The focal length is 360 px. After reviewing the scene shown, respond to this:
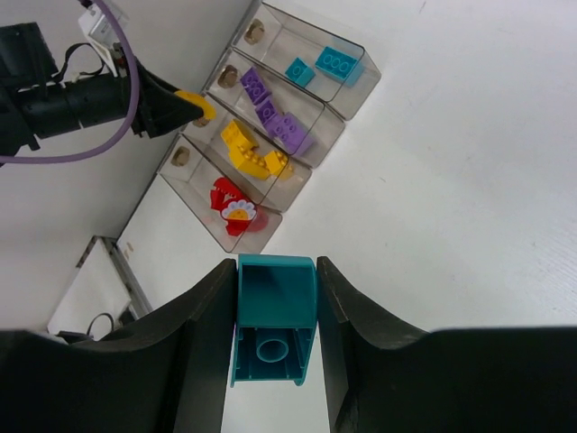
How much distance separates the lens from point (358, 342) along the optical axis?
66 millimetres

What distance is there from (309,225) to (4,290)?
0.674 meters

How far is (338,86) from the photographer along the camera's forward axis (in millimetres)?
505

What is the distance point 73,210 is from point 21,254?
0.427 ft

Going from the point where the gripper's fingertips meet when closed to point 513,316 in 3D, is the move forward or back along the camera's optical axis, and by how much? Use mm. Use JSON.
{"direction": "forward", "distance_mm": 191}

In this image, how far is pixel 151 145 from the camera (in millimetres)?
765

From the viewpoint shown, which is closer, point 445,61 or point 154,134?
point 445,61

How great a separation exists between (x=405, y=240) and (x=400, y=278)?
4.4 centimetres

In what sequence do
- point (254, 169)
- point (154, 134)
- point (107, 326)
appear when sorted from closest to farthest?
point (154, 134) → point (254, 169) → point (107, 326)

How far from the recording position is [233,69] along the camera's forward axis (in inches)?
22.81

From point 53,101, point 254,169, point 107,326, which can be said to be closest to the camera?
point 53,101

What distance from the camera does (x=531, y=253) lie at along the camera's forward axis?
1.117 ft

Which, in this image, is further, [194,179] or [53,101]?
[194,179]

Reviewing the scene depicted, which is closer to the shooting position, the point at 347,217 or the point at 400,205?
the point at 400,205

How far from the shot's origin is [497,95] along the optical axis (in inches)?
15.08

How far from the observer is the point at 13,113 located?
0.370m

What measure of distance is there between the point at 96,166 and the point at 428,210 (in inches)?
24.87

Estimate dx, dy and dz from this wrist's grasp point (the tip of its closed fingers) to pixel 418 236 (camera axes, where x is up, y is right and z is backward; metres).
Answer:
(-0.001, 0.151, -0.254)

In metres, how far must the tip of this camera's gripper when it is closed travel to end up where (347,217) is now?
0.321

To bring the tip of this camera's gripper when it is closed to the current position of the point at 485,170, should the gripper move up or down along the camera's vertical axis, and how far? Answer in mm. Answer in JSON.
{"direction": "up", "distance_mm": 70}

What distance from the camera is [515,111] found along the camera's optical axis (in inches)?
14.59

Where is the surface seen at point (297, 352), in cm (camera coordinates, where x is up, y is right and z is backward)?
(-5.8, 0.3, -15.4)

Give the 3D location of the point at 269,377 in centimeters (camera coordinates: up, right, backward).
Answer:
(-6.7, -0.9, -15.1)

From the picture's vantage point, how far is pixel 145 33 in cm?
62.9

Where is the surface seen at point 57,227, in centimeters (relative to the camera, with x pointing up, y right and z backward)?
(-1.8, -48.0, -72.6)

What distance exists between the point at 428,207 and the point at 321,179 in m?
0.150

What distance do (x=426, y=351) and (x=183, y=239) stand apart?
2.062ft
